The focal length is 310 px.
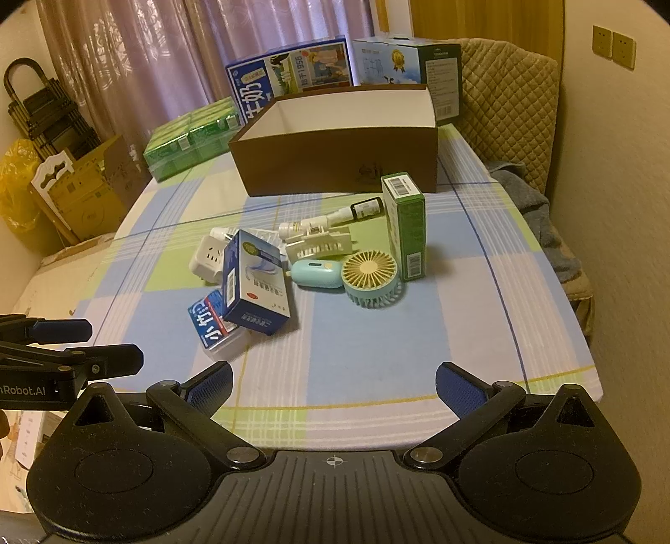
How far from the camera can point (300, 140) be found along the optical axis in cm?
44.8

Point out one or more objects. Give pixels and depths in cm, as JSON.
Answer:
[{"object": "quilted chair", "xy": [511, 109], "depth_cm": 69.5}]

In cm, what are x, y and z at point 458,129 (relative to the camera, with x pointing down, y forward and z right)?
(-44.8, 74.8, 34.8)

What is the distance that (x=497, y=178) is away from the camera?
0.724m

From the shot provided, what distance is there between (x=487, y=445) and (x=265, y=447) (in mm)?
269

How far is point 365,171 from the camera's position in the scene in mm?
476

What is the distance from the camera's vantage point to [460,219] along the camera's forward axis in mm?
428

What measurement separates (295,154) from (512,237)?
14.06 inches

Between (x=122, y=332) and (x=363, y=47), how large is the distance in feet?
2.719

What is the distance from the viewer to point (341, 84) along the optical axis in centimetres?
61.3

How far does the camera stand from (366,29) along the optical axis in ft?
3.785

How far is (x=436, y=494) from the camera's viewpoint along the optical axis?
1.76 inches

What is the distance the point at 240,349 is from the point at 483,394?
1.006 feet

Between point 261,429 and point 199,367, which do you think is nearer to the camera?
point 261,429

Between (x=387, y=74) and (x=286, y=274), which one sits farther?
(x=387, y=74)

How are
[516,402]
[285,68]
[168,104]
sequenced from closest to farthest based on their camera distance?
[516,402]
[285,68]
[168,104]

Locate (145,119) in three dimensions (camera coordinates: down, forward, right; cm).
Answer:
(-103.4, 144.4, -115.2)

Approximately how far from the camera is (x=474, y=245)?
392 mm
